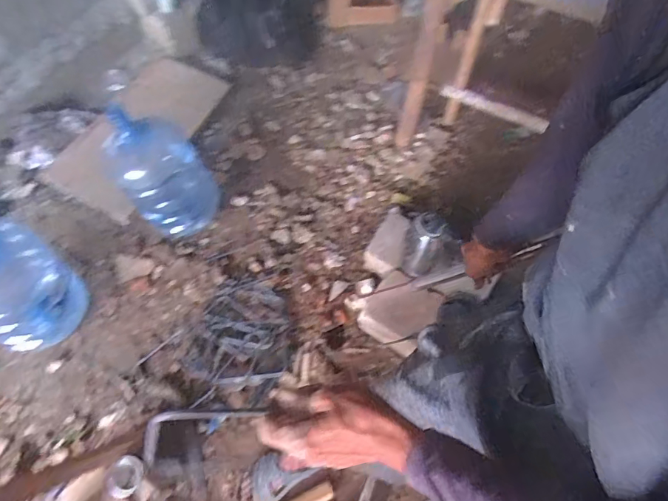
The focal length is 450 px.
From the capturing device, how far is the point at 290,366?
1458mm

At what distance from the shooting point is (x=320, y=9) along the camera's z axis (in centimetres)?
240.8

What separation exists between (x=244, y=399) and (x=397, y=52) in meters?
1.89

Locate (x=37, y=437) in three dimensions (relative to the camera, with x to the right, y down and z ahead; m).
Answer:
(-0.886, 0.557, 1.340)

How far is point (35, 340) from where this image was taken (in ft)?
4.57

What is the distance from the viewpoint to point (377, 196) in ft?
6.12

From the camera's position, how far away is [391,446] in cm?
36.0

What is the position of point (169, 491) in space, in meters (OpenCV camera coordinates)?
(-0.449, 0.657, 1.226)

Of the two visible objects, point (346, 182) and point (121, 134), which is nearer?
point (121, 134)

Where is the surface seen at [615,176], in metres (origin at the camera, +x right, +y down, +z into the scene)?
(0.159, -0.041, 0.253)

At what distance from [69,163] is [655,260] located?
2.04m

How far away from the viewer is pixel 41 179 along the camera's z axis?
1.76 metres

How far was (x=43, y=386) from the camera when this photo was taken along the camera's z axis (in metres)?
1.42

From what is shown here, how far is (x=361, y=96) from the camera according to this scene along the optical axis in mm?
2164

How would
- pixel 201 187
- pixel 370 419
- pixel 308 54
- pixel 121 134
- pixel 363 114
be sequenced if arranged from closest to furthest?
pixel 370 419 < pixel 121 134 < pixel 201 187 < pixel 363 114 < pixel 308 54

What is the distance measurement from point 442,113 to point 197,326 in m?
1.44

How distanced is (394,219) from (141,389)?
1007 mm

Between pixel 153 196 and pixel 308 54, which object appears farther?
pixel 308 54

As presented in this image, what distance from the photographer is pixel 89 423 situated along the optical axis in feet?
4.40

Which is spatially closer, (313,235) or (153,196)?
(153,196)

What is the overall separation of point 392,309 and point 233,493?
701mm

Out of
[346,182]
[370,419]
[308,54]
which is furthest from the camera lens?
[308,54]

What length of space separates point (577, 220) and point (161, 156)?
1500 mm
